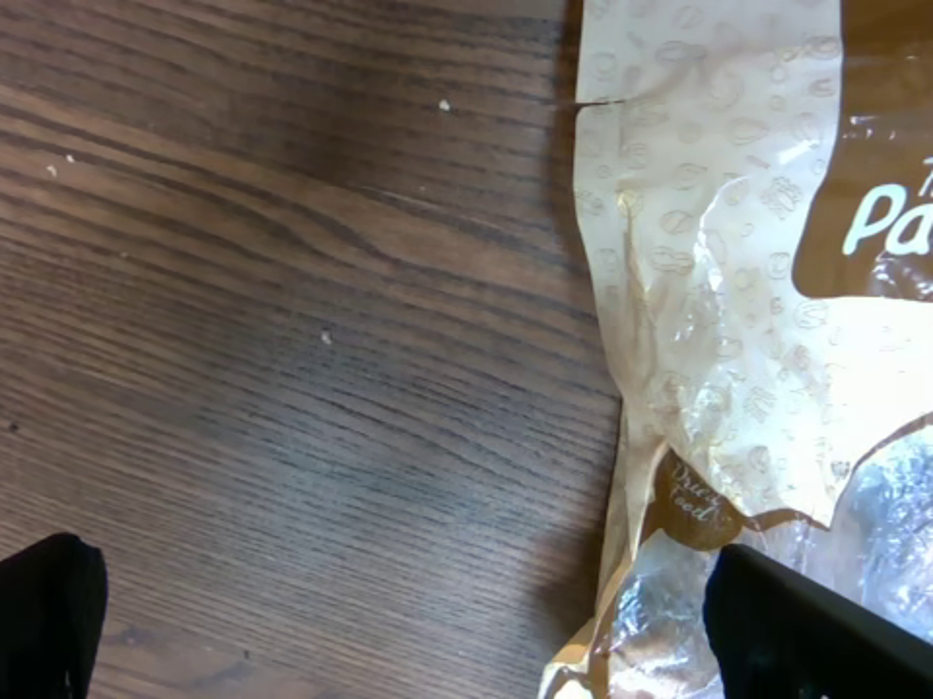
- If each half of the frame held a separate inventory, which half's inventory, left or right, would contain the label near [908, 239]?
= right
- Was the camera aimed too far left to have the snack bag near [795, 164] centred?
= yes
